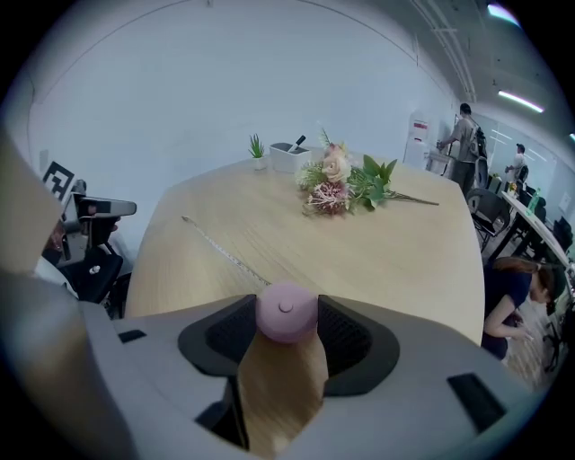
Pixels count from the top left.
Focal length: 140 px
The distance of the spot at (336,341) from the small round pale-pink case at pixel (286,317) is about 4.4 centimetres.
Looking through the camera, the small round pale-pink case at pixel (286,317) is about 10.1 centimetres away.
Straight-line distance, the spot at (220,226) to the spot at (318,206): 17.9 centimetres.
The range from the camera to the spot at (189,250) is 19.0 centimetres.
